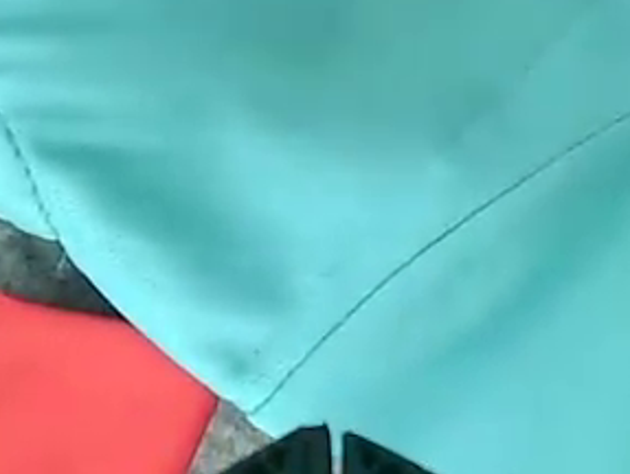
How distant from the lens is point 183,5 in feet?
0.51

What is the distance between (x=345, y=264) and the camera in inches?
6.70

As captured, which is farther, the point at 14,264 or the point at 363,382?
the point at 14,264

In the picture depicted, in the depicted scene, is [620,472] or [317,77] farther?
[620,472]

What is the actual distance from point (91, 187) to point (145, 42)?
0.02 m

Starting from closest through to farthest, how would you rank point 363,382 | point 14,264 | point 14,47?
point 14,47 < point 363,382 < point 14,264

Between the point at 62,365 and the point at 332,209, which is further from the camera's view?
the point at 62,365

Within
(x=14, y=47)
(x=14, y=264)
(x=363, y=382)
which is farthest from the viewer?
(x=14, y=264)

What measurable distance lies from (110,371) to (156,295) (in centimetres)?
3.5

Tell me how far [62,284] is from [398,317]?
0.07m

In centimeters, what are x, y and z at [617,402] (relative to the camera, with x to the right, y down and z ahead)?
(5.8, 3.2, 18.5)

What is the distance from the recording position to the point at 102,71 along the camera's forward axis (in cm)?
15.7

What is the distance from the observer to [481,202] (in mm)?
170

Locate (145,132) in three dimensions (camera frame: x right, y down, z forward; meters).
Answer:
(-0.026, -0.016, 0.160)

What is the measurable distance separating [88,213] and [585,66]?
0.283ft

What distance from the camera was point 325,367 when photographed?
173mm

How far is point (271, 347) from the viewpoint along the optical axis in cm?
17.0

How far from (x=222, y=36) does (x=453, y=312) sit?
61mm

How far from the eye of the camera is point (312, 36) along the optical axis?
16.0 centimetres

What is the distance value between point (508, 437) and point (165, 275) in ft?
0.23

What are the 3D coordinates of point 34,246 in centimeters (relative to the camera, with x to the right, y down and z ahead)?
(-5.7, 0.2, 20.7)

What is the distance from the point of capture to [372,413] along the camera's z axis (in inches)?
6.93

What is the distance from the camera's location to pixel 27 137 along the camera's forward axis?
156mm
